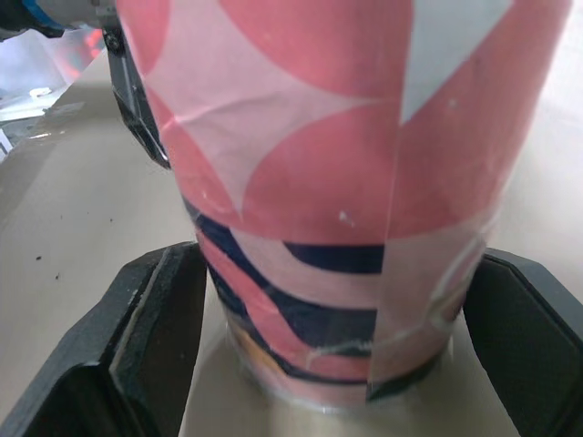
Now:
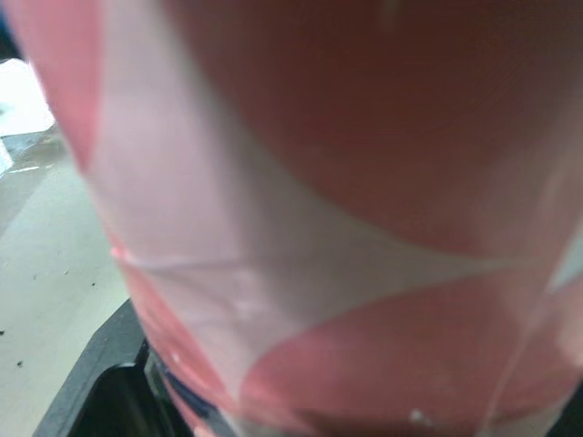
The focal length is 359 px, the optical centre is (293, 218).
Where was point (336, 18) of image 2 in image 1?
out of view
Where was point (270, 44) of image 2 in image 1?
out of view
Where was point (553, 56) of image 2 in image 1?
out of view
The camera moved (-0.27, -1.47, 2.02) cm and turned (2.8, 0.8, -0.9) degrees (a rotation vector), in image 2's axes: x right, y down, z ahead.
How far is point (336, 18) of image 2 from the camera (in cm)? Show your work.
Same point in image 1: out of view, so can't triangulate
Estimated depth ≈ 4.3 cm
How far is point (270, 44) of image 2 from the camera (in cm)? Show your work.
Same point in image 1: out of view, so can't triangulate
Estimated depth ≈ 4.4 cm
